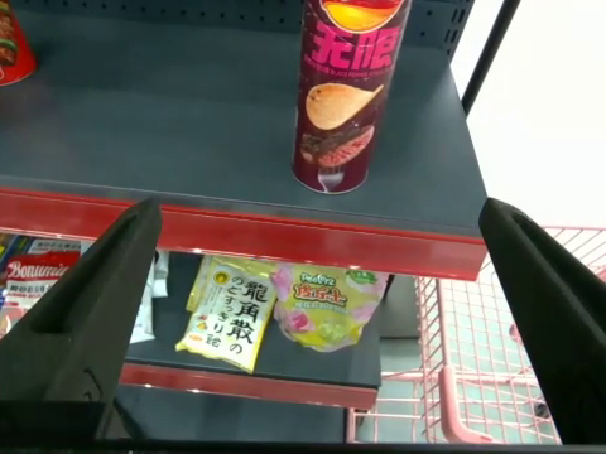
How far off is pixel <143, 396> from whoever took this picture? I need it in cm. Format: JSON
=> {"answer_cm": 99.7}
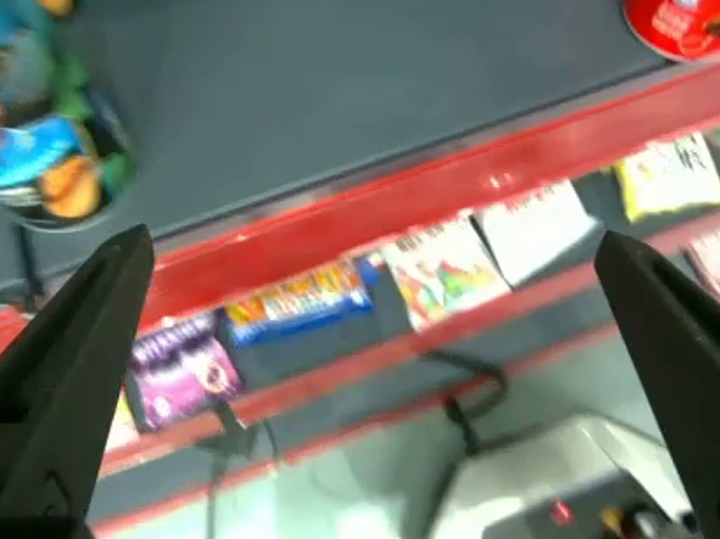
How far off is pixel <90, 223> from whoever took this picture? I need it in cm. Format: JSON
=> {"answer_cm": 26.0}
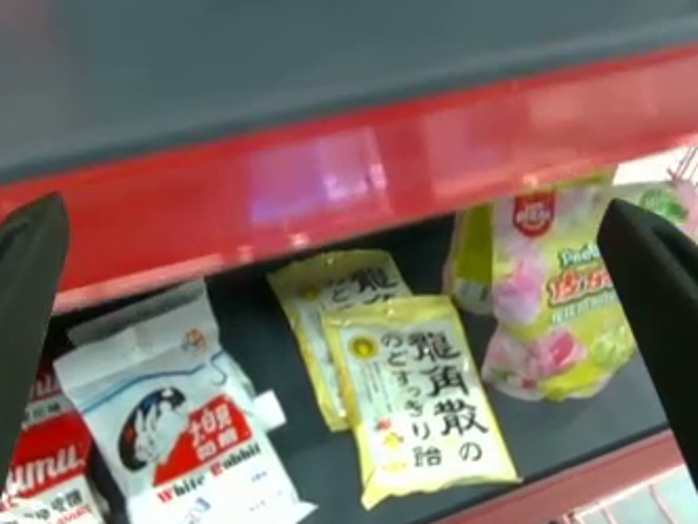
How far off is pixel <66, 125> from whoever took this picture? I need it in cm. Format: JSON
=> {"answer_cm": 21.1}
